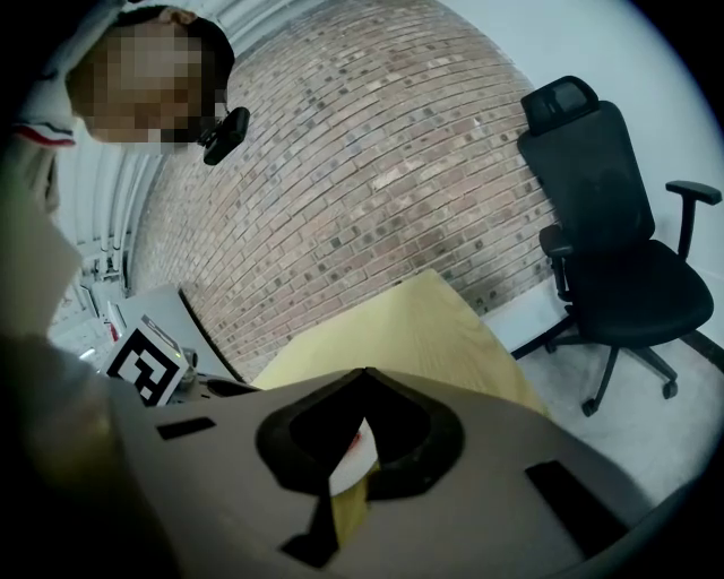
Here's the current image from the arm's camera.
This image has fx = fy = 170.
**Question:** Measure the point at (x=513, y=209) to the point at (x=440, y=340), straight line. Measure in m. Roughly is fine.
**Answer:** 0.75

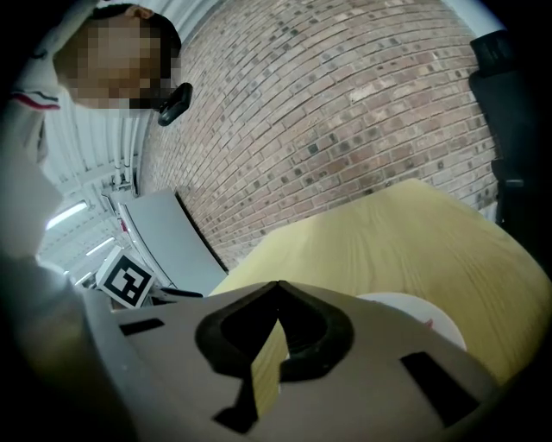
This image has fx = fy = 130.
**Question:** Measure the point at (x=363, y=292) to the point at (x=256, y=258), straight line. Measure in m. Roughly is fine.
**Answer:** 0.34

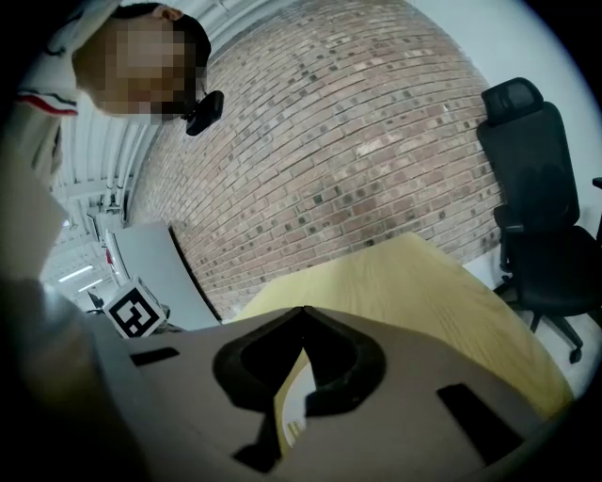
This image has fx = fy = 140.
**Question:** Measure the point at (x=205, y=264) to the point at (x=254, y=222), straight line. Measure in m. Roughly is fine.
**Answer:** 0.68

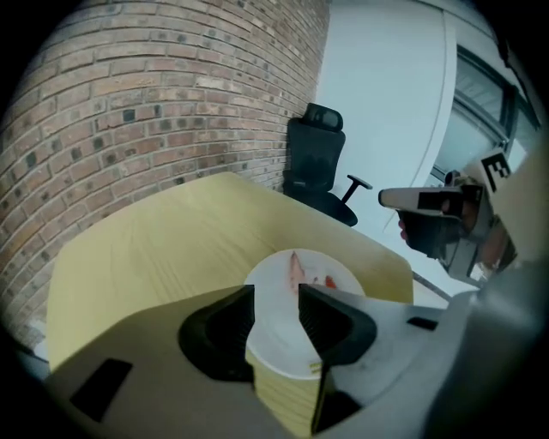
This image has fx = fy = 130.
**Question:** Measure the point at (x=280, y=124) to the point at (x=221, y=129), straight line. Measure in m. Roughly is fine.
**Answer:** 0.47

